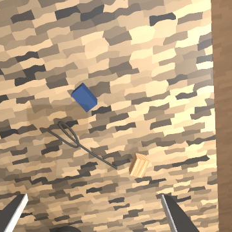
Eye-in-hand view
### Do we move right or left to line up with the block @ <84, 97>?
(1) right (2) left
2

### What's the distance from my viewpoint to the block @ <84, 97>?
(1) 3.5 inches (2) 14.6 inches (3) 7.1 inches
2

